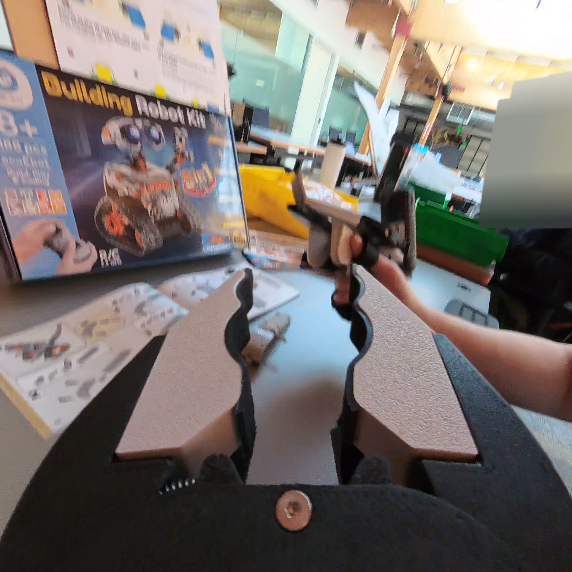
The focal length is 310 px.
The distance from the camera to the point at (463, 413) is 66 millimeters.
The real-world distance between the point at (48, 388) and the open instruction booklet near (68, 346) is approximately 50 millimeters.
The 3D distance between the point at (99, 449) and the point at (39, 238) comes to 371 millimeters.
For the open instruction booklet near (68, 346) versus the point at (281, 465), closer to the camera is the point at (281, 465).
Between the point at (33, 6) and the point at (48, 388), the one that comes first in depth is the point at (48, 388).
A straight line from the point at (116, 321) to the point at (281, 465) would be 228 millimeters long.
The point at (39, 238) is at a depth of 348 millimeters.
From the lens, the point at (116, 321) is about 340 millimeters away.
